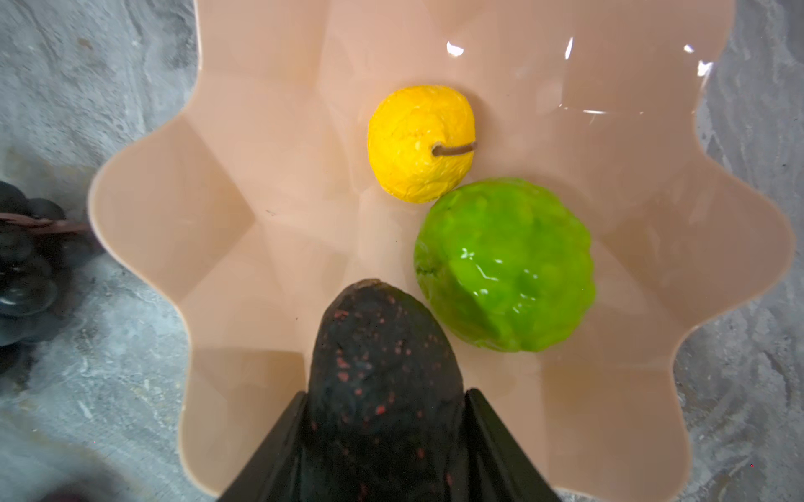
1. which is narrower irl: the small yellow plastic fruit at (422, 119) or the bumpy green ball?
the small yellow plastic fruit
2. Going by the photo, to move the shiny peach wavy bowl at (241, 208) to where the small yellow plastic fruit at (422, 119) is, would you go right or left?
right
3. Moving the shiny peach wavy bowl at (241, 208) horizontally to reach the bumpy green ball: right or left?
right
